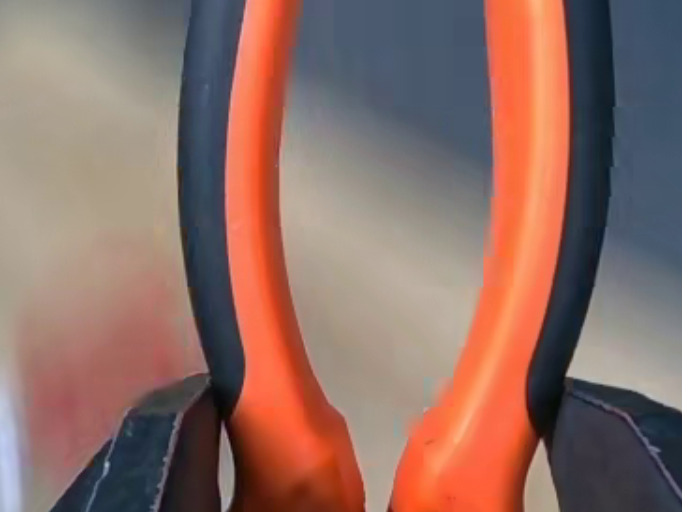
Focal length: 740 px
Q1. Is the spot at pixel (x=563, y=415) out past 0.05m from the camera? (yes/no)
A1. Yes

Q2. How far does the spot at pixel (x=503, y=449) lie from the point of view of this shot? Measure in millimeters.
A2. About 87mm from the camera.

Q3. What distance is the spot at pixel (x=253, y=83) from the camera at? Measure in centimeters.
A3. 8.9cm from the camera.

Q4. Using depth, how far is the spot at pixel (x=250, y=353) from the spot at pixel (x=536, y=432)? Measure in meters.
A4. They're about 0.036m apart.

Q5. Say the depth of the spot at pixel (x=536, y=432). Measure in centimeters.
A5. Looks like 8.8cm.

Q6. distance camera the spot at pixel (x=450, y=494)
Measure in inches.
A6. Roughly 3.4in from the viewpoint.

